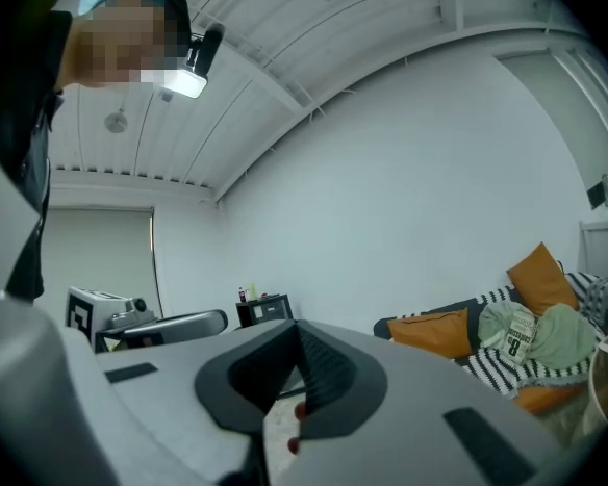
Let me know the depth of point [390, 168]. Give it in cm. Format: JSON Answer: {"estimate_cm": 108.3}
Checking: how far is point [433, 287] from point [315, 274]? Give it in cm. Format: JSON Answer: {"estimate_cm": 98.1}
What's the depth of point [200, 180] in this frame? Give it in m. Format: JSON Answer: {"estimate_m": 2.044}
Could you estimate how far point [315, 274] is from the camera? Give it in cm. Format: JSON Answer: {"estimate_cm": 147.3}
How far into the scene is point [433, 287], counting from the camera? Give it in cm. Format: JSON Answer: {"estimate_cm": 91.5}
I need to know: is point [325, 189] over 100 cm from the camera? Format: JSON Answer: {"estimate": true}
